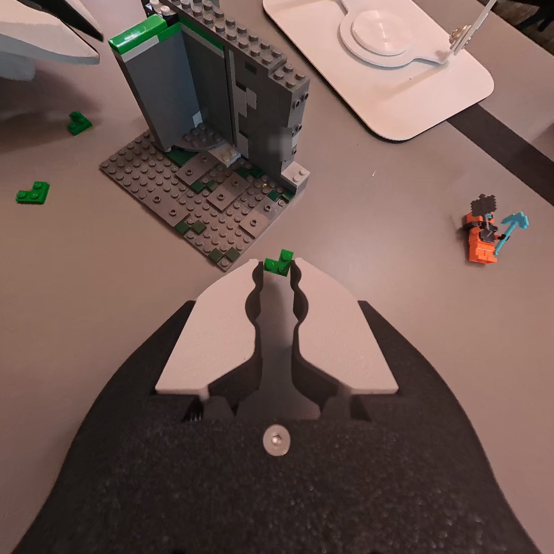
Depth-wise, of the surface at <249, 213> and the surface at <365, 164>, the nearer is the surface at <249, 213>.
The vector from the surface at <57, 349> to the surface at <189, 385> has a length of 13.6cm.
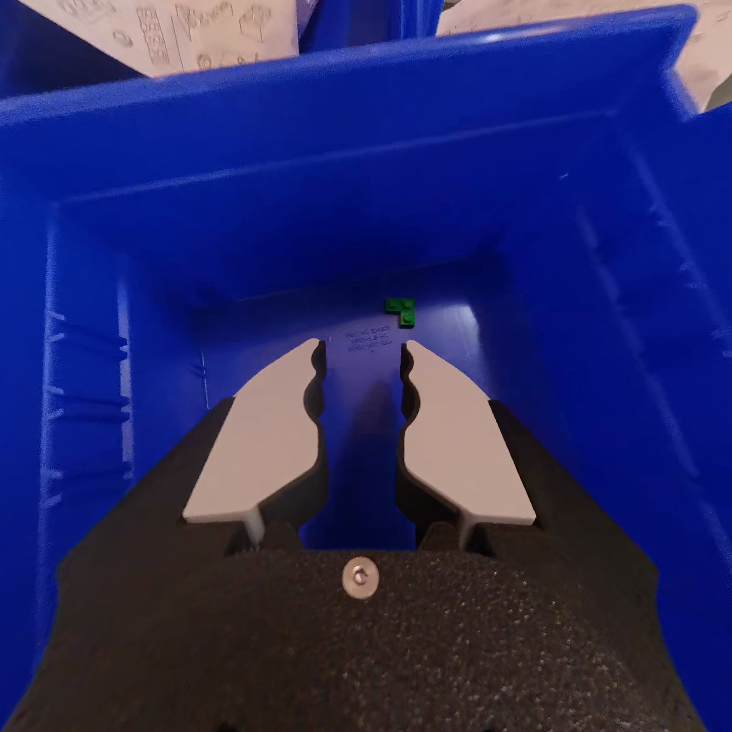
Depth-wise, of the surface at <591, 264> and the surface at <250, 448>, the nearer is the surface at <250, 448>.
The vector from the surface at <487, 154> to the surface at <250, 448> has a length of 13.7cm.
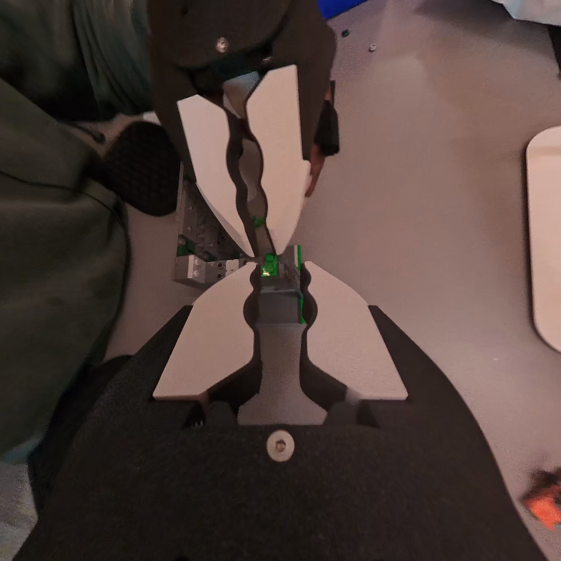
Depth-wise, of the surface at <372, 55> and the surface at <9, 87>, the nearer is the surface at <9, 87>.
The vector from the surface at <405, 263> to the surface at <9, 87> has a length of 45.9cm.
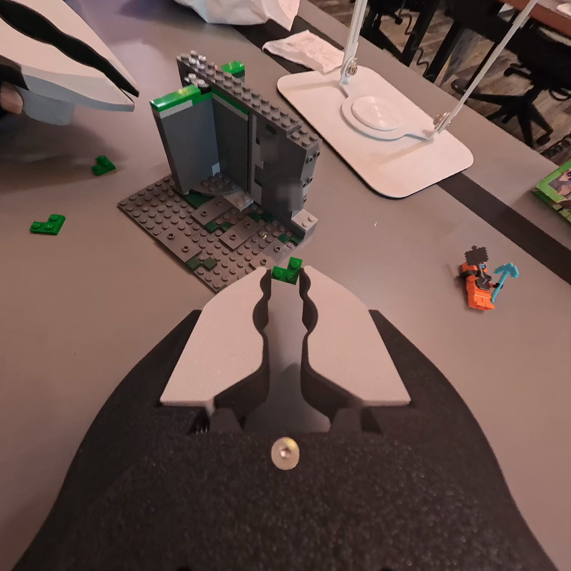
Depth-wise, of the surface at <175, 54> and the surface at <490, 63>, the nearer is the surface at <490, 63>.
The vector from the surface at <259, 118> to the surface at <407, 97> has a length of 31.8cm.
